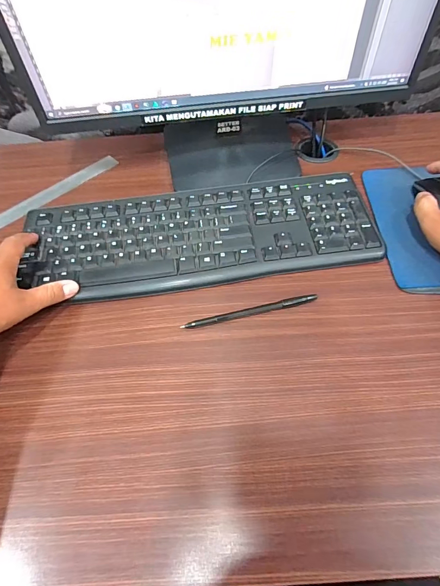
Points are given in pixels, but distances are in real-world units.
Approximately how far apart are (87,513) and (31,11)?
19.28 inches

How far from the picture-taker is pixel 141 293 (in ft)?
1.323

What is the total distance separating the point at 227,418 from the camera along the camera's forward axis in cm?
32.5

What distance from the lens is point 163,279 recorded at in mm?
404

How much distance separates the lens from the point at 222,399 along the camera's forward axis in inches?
13.17

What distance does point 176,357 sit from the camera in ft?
1.187

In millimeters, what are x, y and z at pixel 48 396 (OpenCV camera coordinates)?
(-169, 102, 345)

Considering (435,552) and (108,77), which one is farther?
(108,77)

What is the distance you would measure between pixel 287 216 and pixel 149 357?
0.239 metres

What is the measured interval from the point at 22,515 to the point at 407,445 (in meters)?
0.331

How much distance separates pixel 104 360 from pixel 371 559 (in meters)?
0.286

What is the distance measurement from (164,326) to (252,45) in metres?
0.346

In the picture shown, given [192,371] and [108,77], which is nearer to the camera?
[192,371]

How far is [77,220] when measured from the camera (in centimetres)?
45.2

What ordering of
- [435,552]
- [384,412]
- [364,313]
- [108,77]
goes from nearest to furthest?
[435,552] → [384,412] → [364,313] → [108,77]

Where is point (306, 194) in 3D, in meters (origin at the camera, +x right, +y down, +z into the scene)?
(0.113, -0.129, 0.459)

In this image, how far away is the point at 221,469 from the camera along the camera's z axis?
11.85 inches

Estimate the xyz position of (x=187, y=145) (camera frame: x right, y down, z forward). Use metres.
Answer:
(-0.052, -0.231, 0.549)

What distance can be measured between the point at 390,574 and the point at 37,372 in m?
0.352

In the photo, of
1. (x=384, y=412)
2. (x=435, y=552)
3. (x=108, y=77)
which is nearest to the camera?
(x=435, y=552)

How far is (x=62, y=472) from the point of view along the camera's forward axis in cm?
30.7

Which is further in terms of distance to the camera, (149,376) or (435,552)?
(149,376)

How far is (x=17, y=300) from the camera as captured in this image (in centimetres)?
34.1
